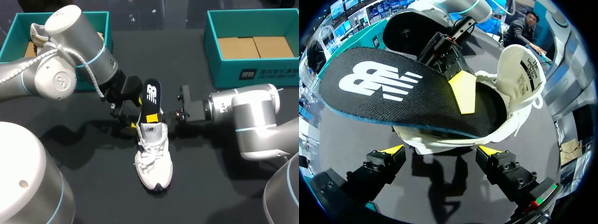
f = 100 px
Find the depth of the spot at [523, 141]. Around 17.9 centimeters.
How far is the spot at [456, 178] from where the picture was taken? Around 15.0 centimeters.
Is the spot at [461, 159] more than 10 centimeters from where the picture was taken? Yes.
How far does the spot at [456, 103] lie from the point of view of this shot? Around 8.9 centimeters.
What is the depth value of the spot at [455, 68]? Around 8.6 centimeters.
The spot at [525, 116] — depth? Around 16.1 centimeters.
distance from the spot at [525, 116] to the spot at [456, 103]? Around 17.9 centimeters.
